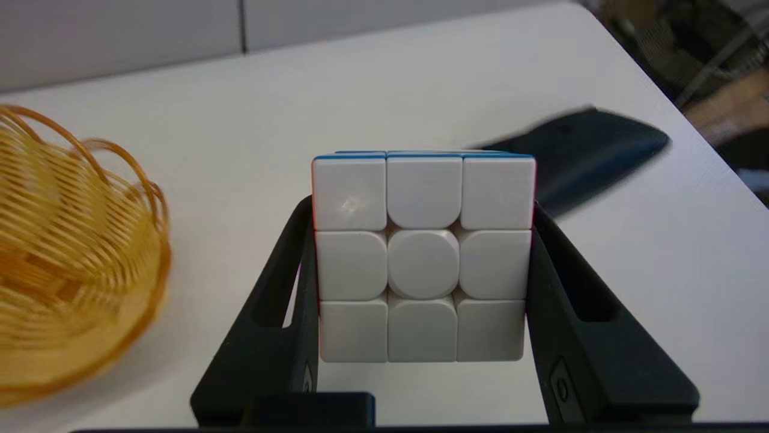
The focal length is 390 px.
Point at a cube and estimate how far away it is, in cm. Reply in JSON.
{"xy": [423, 319], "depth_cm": 11.1}
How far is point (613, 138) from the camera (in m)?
0.283
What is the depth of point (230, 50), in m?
0.279
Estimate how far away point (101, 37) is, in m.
0.227
